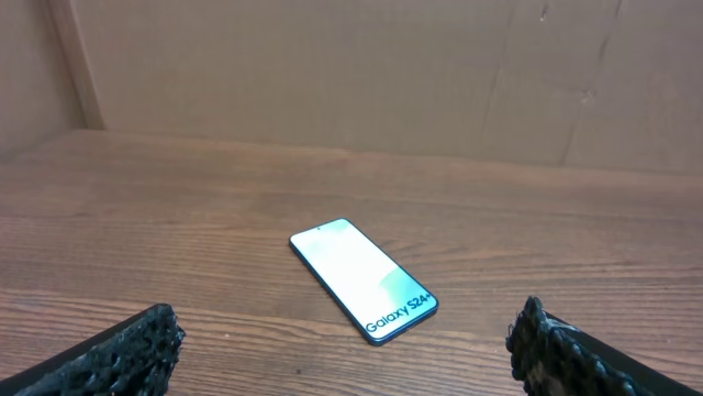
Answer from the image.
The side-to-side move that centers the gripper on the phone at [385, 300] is 3 centimetres to the right.
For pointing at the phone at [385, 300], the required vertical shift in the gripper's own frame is down.
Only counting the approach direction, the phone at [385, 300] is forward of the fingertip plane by 17 centimetres.
